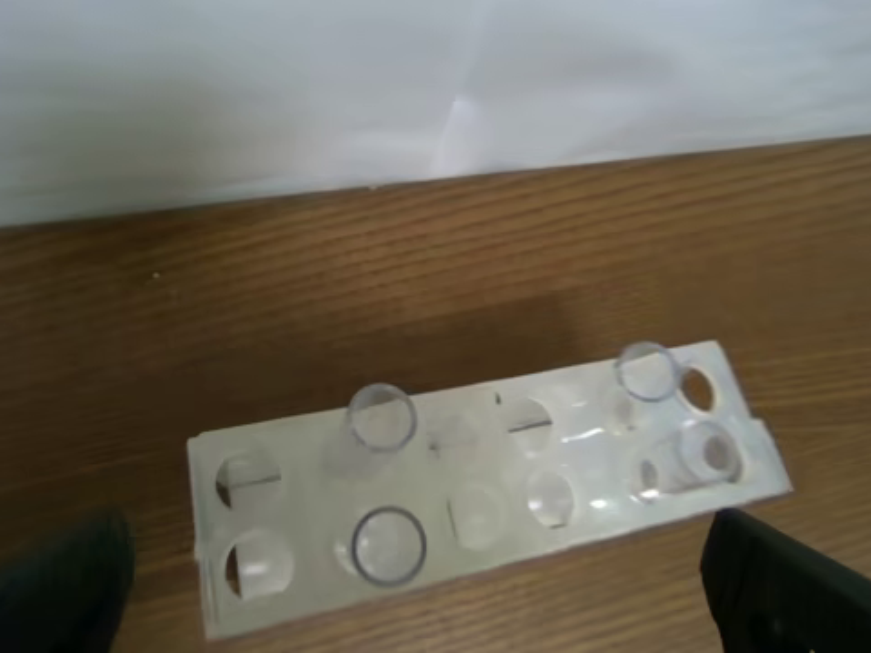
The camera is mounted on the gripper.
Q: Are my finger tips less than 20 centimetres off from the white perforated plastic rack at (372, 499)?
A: yes
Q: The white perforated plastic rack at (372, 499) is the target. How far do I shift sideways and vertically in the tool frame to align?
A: left: 1.6 centimetres / down: 4.4 centimetres
